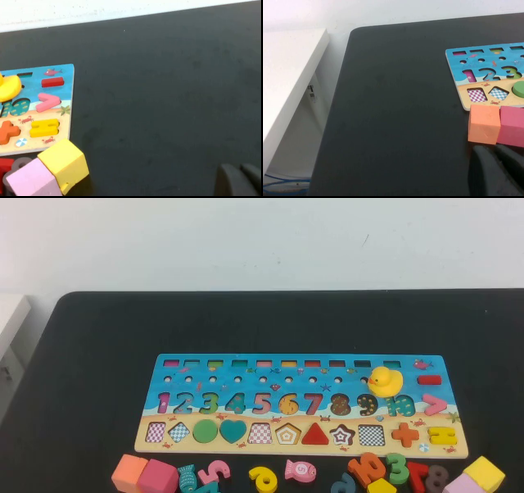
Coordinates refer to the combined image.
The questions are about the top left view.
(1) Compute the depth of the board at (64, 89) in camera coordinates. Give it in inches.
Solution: About 17.1 in.
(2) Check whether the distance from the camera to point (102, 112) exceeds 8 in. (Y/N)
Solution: Y.
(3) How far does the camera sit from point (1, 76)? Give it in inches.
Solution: About 15.8 in.
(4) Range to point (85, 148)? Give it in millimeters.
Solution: About 345 mm.
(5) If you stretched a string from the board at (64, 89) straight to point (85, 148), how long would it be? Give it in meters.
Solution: About 0.125 m.
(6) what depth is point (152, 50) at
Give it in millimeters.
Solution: About 509 mm.
